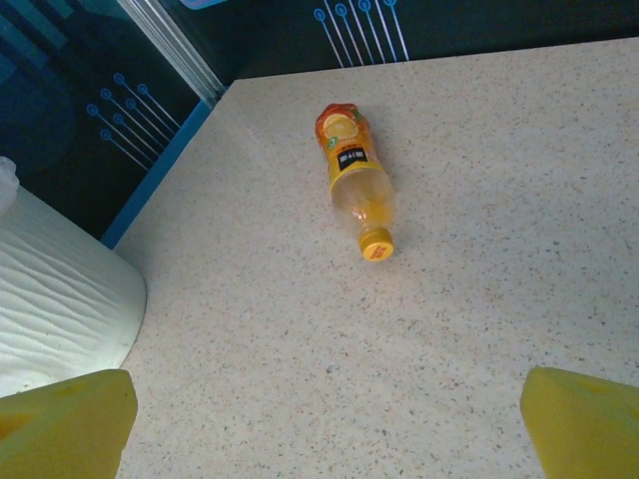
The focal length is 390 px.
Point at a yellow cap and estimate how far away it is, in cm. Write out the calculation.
Position in the image: (375, 241)
Endpoints: (360, 249), (391, 241)
Span in pixels = √((391 − 360)² + (249 − 241)²) = 32 px
Physical span ≈ 2.8 cm
Distance = focal length × physical span / span in pixels = 390 × 2.8 / 32 = 34.1 cm
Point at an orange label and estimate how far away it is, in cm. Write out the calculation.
Position in the image: (342, 132)
Endpoints: (323, 149), (371, 135)
Span in pixels = √((371 − 323)² + (149 − 135)²) = 50 px
Physical span ≈ 5.5 cm
Distance = focal length × physical span / span in pixels = 390 × 5.5 / 50 = 42.9 cm
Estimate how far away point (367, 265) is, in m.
0.390
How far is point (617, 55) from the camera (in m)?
0.389
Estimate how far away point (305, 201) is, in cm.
48.2
